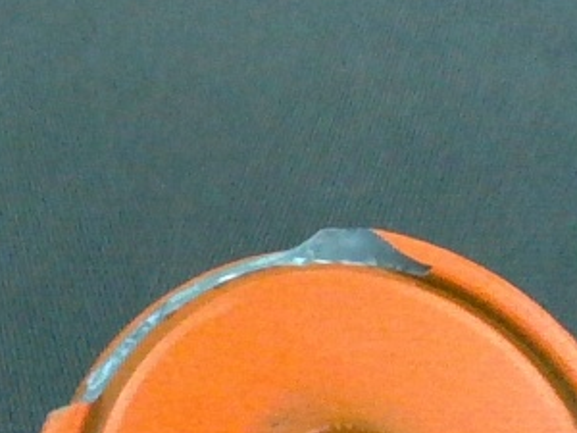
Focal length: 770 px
Query: Tell me the distance from the viewpoint to the surface at (451, 76).
Result: 10.5 inches.
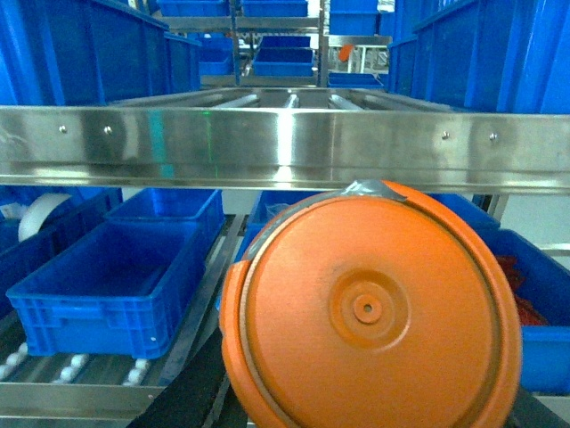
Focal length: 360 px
Query: Tell me the distance from the viewpoint to the orange cap at (370, 312).
Result: 2.5 inches.
